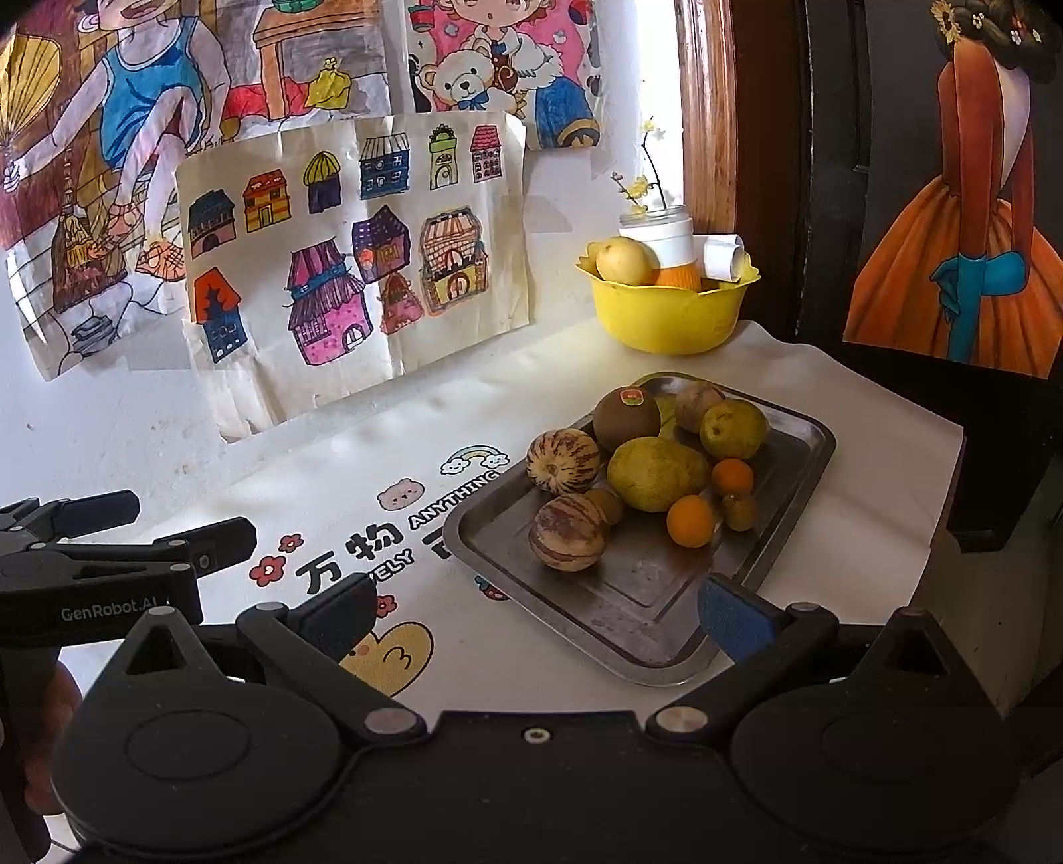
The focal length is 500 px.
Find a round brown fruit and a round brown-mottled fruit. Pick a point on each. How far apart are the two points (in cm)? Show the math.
Round brown fruit: pixel (629, 415), depth ≈ 38.7 cm
Round brown-mottled fruit: pixel (563, 457), depth ≈ 35.3 cm
Offset across the image ≈ 6.4 cm
Depth offset = 38.7 - 35.3 = 3.4 cm
Total distance = √(offset across the image² + depth offset²) = √(6.4² + 3.4²) = 7.2 cm
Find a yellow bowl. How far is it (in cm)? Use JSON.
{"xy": [655, 319], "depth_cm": 49.4}
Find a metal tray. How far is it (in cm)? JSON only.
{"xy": [629, 610], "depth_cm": 29.3}
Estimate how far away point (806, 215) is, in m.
0.65
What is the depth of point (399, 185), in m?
0.41
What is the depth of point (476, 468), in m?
0.42
